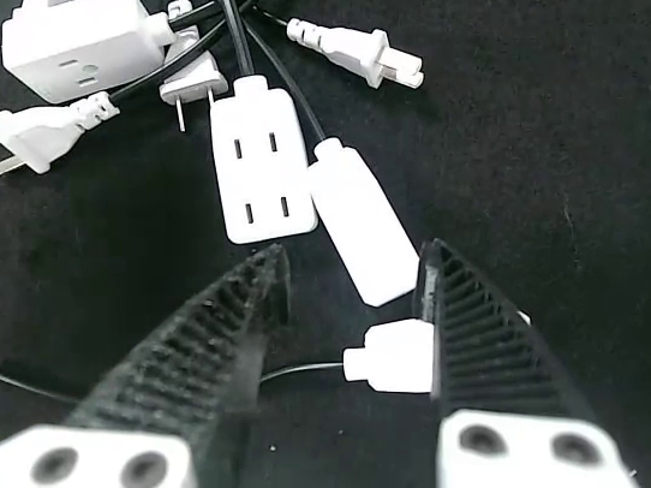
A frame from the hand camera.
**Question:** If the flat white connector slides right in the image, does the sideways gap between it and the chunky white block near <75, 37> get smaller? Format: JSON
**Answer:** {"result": "no"}

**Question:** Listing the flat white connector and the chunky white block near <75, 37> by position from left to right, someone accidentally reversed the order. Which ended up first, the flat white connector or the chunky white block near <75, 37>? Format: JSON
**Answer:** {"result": "the flat white connector"}

